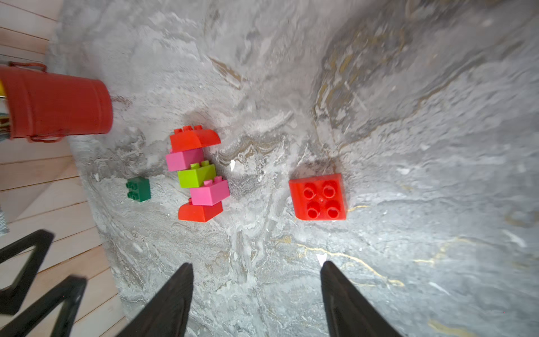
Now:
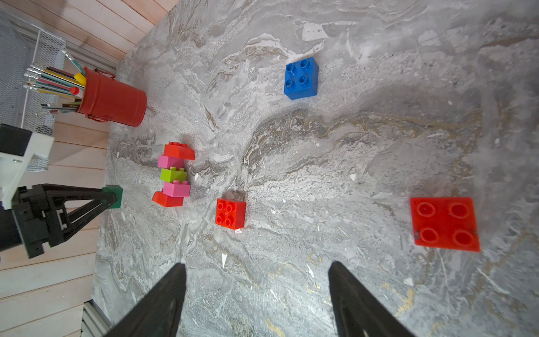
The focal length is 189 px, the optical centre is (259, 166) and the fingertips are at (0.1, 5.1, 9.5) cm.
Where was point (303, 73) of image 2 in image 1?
out of view
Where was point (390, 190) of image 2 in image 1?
out of view
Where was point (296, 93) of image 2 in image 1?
out of view
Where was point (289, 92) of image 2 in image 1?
out of view
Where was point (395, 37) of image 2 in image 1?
out of view
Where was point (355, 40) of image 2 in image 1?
out of view
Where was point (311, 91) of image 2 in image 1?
out of view
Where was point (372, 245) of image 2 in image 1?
out of view
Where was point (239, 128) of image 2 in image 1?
[290, 64]
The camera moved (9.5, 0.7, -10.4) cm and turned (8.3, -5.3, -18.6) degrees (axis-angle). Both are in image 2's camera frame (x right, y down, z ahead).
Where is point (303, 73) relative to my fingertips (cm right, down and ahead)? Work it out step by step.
In image 1: out of view, so can't triangulate
Depth ≈ 20.5 cm
Right of the camera ≈ 4.8 cm
Down from the camera ≈ -9.4 cm
From the fingertips = (right, down, depth) - fingertips = (4.8, -9.4, 20.5) - (0.1, 5.1, 9.5) = (4.7, -14.5, 11.0) cm
Between the fingers? no
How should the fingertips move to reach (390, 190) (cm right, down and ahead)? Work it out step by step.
In image 1: out of view, so can't triangulate
Depth ≈ 16.4 cm
Right of the camera ≈ 11.5 cm
Down from the camera ≈ 2.0 cm
From the fingertips = (right, down, depth) - fingertips = (11.5, 2.0, 16.4) - (0.1, 5.1, 9.5) = (11.4, -3.1, 6.9) cm
Between the fingers? no
